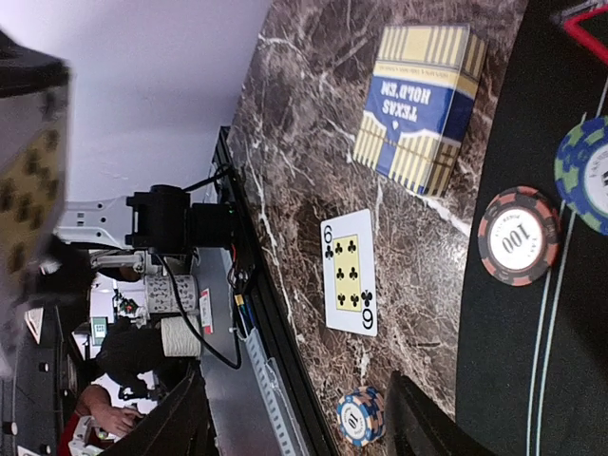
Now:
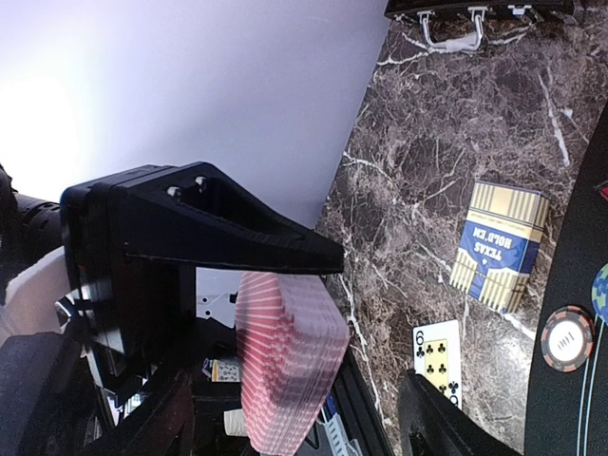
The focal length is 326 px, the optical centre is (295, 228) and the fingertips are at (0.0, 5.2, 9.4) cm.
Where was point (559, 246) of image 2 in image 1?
[501, 102]
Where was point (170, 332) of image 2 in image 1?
out of view
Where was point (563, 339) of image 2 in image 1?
[512, 236]
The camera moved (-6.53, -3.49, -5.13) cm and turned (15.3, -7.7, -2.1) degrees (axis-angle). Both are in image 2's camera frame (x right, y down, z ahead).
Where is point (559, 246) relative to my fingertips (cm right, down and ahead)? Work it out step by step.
Match in image 1: (501, 102)
Lens distortion: too large to triangulate
Estimated depth ≈ 17.3 cm
Right of the camera ≈ 18.1 cm
Down from the camera ≈ 1.2 cm
Offset = (right, down, depth) − fingertips = (18.1, 1.2, 17.3) − (0.0, 5.2, 9.4) = (18.1, -4.0, 7.9) cm
If I closed now, would that point be between the fingertips? no
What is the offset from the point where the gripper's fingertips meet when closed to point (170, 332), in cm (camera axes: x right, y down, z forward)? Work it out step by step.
Match in image 1: out of view, so can't triangulate
Estimated depth ≈ 15.4 cm
Right of the camera ≈ -6.4 cm
Down from the camera ≈ 5.4 cm
Offset = (right, down, depth) − fingertips = (-6.4, 5.4, 15.4) − (0.0, 5.2, 9.4) = (-6.4, 0.2, 6.0) cm
If I closed now, would that point be between the fingertips? no
